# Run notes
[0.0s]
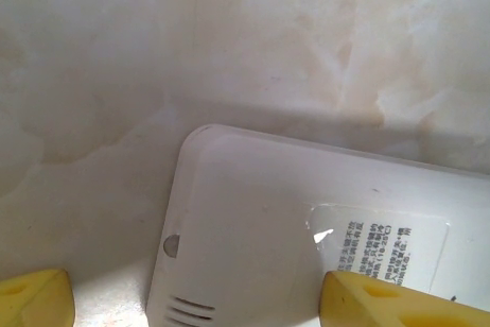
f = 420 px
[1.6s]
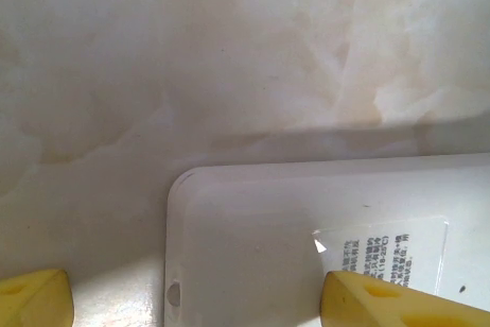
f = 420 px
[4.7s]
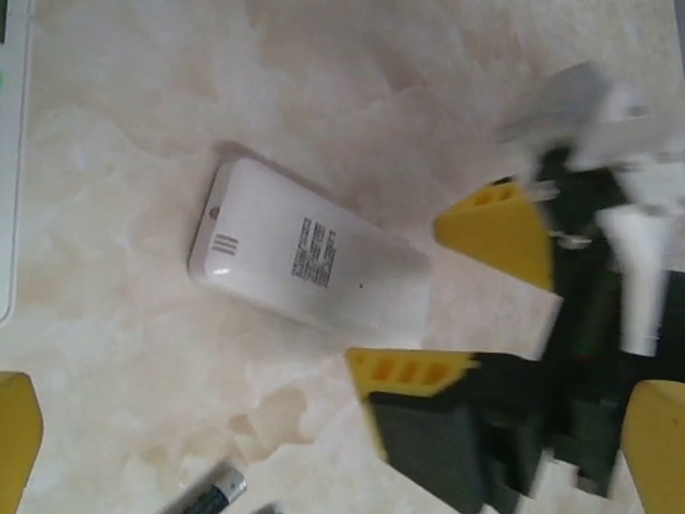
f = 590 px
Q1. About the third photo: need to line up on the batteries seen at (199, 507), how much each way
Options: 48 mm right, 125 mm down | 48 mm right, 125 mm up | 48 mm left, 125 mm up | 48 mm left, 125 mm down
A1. 48 mm left, 125 mm down

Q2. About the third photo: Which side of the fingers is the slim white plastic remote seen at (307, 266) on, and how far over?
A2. 10 mm left

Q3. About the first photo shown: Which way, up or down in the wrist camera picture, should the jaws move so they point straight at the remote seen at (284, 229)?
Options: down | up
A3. up

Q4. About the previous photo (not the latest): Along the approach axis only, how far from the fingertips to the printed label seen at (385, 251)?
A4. 7 mm

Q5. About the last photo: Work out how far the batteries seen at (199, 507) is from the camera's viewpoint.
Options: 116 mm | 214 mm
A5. 214 mm

